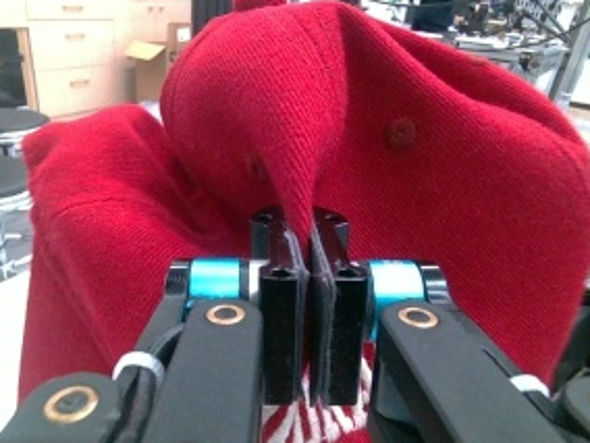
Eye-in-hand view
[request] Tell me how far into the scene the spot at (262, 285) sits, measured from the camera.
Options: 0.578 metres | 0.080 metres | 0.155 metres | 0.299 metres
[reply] 0.080 metres
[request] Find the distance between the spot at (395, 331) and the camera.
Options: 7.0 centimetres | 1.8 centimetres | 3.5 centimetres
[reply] 7.0 centimetres
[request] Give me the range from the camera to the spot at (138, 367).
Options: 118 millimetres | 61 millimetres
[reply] 61 millimetres
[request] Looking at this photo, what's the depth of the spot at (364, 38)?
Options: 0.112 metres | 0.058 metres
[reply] 0.112 metres
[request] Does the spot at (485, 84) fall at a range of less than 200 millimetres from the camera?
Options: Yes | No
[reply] Yes
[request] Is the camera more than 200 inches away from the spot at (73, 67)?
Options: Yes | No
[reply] No
